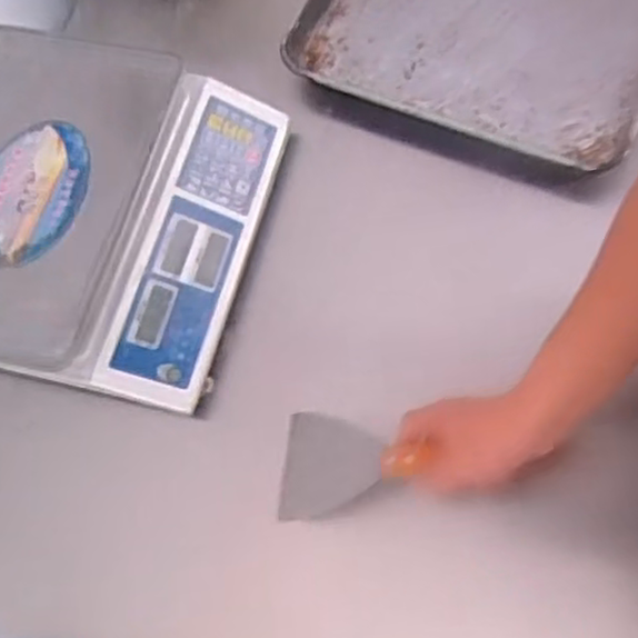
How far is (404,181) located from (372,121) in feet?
0.29

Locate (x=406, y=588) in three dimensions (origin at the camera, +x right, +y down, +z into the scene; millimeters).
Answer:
(91, 268, 783)

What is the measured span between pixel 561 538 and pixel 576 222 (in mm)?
369

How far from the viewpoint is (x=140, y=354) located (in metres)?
0.78

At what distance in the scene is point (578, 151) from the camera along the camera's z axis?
31.40 inches

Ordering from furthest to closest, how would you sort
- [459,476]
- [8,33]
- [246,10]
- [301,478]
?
[246,10] > [8,33] > [301,478] > [459,476]

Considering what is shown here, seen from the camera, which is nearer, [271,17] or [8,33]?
[8,33]

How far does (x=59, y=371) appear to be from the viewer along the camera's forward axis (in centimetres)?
75.5

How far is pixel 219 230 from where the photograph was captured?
0.82m

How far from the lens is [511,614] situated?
0.75 metres

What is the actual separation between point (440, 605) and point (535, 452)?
25.9 cm

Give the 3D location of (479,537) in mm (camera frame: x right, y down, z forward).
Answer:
(170, 226, 800)

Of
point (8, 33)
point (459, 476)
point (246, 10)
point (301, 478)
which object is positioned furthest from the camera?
point (246, 10)

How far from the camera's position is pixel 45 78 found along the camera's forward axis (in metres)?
0.84

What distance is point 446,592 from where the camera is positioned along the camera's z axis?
77.3 cm

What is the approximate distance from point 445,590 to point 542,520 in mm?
124

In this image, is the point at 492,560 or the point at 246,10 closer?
the point at 492,560

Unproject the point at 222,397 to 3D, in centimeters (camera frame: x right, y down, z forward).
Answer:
(-9.5, 8.0, 85.0)

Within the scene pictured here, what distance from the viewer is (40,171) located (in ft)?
2.65

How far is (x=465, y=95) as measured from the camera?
0.84 metres

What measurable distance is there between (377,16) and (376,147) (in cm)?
16.4

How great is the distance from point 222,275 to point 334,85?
25.2 centimetres
